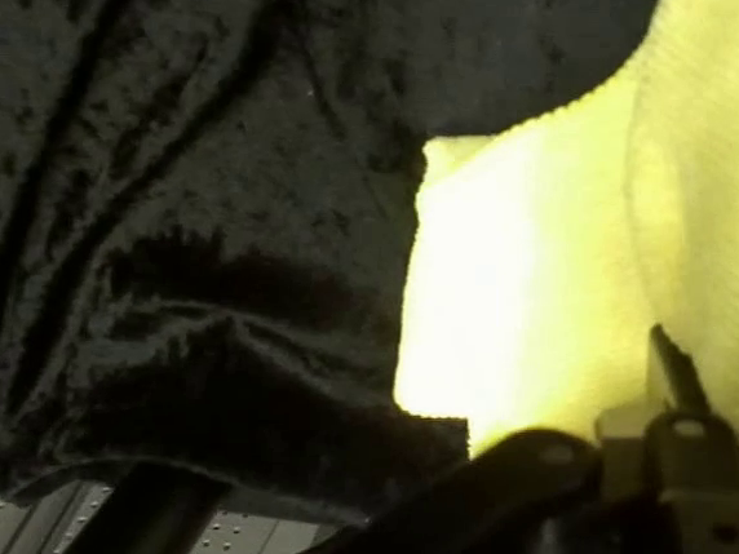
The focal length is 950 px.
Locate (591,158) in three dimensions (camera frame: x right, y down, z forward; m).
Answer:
(0.043, -0.023, 0.181)

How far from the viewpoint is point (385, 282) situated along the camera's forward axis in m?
0.283

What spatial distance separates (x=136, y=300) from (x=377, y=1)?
0.407 ft

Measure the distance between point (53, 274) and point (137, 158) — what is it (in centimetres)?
5.6

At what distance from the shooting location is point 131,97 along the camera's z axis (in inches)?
10.96

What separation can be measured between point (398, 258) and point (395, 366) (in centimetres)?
3.5

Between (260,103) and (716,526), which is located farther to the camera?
(260,103)

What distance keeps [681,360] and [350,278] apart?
151 mm

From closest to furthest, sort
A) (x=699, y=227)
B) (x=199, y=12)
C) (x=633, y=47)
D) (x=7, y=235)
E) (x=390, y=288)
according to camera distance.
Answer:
(x=699, y=227) < (x=633, y=47) < (x=199, y=12) < (x=390, y=288) < (x=7, y=235)

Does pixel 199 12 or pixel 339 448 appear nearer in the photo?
pixel 199 12

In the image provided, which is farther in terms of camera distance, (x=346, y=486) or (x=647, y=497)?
(x=346, y=486)

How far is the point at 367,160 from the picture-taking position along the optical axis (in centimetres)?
26.5

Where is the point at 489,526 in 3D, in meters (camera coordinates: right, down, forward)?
(0.013, 0.028, 0.105)

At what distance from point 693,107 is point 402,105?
0.114 m

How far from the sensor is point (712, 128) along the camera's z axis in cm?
14.4

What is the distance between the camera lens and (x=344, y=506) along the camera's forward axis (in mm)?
298

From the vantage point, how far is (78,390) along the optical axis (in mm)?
332

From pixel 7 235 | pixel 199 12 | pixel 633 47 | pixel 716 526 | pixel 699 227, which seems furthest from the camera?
pixel 7 235

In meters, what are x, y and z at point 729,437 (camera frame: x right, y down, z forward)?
(0.048, 0.022, 0.122)

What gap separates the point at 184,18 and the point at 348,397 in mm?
120

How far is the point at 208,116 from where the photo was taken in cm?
27.4

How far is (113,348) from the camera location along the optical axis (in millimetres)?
320

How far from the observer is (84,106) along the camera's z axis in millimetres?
286
